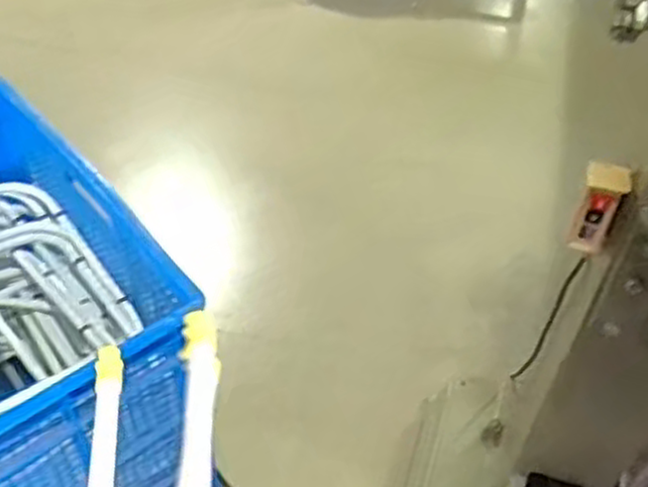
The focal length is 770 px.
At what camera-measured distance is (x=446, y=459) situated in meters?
1.559

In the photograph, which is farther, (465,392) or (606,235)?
(465,392)

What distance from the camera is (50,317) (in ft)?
4.673

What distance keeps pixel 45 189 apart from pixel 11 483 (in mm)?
655

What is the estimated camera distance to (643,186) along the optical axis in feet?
2.917

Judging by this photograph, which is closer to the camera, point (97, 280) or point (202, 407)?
point (202, 407)

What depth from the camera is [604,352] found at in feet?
3.651

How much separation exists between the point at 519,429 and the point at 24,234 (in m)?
0.996

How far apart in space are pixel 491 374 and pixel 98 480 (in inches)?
55.69

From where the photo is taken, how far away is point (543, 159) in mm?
2484

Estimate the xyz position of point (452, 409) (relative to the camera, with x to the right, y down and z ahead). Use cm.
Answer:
(27.9, 36.1, 167.6)

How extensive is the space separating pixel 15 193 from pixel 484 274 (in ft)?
3.966

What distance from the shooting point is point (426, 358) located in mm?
2018

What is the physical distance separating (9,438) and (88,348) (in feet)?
1.378

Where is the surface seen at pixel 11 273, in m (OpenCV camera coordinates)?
(-0.580, 0.056, 1.434)

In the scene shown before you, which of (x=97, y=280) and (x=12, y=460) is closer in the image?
(x=12, y=460)

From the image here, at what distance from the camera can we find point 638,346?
106.7cm

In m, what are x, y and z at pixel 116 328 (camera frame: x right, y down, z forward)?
(-0.362, 0.148, 1.349)

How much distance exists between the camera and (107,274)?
136.4cm

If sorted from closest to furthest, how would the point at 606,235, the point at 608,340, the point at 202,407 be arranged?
1. the point at 202,407
2. the point at 606,235
3. the point at 608,340

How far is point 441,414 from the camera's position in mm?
1678

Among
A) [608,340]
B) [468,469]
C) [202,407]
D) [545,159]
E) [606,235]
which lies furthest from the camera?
[545,159]

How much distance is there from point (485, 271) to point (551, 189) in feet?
1.446
